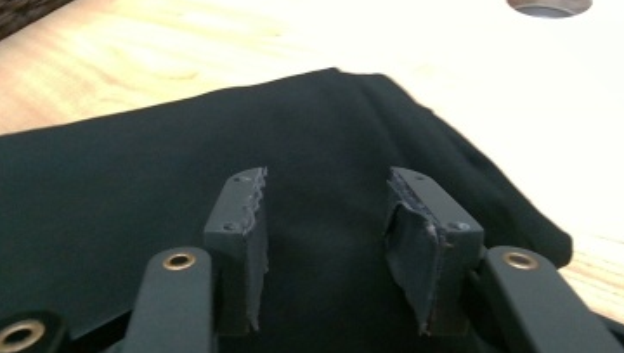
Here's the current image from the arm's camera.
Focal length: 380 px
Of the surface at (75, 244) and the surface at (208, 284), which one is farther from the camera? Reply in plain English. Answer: In terms of distance to the camera, between the surface at (208, 284) and the surface at (75, 244) the larger belongs to the surface at (75, 244).
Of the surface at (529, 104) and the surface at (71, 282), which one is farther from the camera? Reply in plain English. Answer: In terms of distance to the camera, between the surface at (71, 282) and the surface at (529, 104) the larger belongs to the surface at (529, 104).
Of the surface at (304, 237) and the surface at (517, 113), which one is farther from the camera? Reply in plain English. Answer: In terms of distance to the camera, between the surface at (517, 113) and the surface at (304, 237) the larger belongs to the surface at (517, 113).
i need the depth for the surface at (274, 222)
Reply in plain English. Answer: The depth of the surface at (274, 222) is 11.0 centimetres.
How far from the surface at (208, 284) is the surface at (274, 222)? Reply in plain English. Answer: The actual distance between the surface at (274, 222) and the surface at (208, 284) is close to 4.9 centimetres.
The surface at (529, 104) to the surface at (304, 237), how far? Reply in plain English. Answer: The distance from the surface at (529, 104) to the surface at (304, 237) is 15.3 centimetres.
